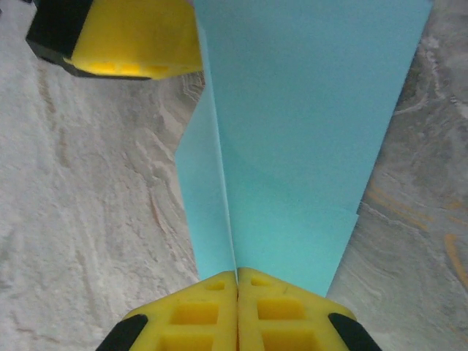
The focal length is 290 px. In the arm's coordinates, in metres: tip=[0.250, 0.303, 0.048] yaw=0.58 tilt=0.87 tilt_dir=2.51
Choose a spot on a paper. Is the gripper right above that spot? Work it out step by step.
Paper: at (306, 76)
Where the gripper would land: (266, 282)
Offset right in the image ≈ 0.028 m
Offset up in the image ≈ 0.090 m
Image right, in the arm's axes = (cos(yaw), sin(yaw)) = (cos(0.58), sin(0.58)) = (0.836, 0.548)
Image up, in the arm's axes = (-sin(yaw), cos(yaw)) = (-0.548, 0.836)
Move = offset right × image right + offset up × image up = 0.028 × (0.836, 0.548) + 0.090 × (-0.548, 0.836) = (-0.026, 0.091) m
Goal = tip + move = (0.250, 0.303) + (-0.026, 0.091) = (0.224, 0.394) m
Distance to move = √((-0.026)² + 0.091²) = 0.095 m
Lined up (within 0.02 m)? 0.095 ≥ 0.02, so no
